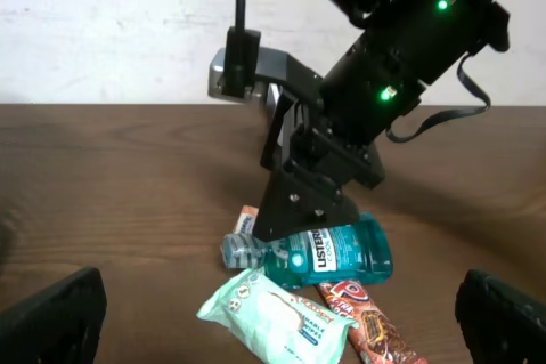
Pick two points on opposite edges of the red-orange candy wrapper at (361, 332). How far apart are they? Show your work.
Real size: about 3.9 cm
Endpoints: (351, 342), (382, 315)
Size in pixels = sqrt((382 - 351)^2 + (342 - 315)^2) = 41 px
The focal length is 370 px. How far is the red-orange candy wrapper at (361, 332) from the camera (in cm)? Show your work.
Depth = focal length * real size / size in pixels = 370 * 3.9 / 41 = 35.2 cm
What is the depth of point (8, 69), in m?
0.559
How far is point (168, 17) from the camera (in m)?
0.575
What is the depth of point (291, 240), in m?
0.361
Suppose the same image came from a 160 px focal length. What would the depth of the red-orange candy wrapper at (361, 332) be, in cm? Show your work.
Depth = focal length * real size / size in pixels = 160 * 3.9 / 41 = 15.2 cm
